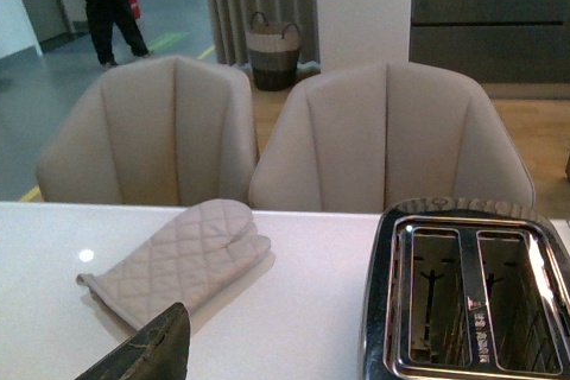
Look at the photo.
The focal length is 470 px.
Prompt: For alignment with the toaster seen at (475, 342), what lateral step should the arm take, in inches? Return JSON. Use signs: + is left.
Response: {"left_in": -2.9}

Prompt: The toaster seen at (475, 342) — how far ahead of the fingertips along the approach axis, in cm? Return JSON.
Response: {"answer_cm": 14.2}

